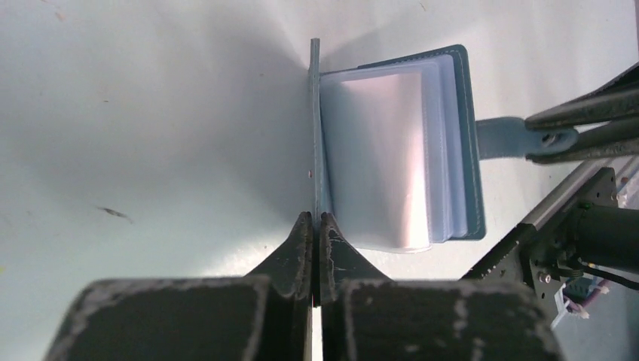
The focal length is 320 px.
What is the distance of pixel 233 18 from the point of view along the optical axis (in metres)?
0.161

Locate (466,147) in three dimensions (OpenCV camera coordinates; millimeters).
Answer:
(72, -17, 160)

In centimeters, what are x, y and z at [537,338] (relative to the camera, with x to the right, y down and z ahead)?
(2.0, 1.5, 3.0)

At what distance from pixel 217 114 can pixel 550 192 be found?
0.342m

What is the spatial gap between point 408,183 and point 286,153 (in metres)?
0.068

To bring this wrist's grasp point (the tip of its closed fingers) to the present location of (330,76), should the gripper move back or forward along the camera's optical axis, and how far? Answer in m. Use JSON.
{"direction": "forward", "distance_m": 0.029}

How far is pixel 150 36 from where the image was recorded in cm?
14.4

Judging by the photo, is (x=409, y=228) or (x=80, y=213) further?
(x=409, y=228)

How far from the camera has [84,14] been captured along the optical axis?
132 mm

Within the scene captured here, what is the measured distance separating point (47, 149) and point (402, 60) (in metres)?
0.172

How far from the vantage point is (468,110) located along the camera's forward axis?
0.523 feet

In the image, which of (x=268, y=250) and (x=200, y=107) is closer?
(x=200, y=107)

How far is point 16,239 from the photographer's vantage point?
12.6 cm

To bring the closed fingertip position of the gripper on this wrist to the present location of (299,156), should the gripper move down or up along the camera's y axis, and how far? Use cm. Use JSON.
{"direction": "up", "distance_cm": 3.2}

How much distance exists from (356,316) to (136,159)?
0.472ft

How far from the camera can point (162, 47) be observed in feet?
0.481

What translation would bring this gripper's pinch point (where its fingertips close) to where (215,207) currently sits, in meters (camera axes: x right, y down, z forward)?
(-0.052, -0.005, 0.014)

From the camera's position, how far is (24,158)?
125 millimetres

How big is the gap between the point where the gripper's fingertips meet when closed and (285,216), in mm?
39

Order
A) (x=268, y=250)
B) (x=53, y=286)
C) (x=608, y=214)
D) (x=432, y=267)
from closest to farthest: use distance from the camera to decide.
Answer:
1. (x=53, y=286)
2. (x=268, y=250)
3. (x=432, y=267)
4. (x=608, y=214)

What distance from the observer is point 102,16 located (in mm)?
135

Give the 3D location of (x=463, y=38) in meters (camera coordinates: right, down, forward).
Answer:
(0.110, -0.111, 0.249)

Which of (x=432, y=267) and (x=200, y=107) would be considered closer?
(x=200, y=107)

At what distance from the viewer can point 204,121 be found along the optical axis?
0.158 meters

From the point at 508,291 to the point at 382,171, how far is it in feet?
0.440

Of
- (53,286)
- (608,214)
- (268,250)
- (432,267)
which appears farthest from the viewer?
(608,214)

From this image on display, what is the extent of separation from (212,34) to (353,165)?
0.315ft
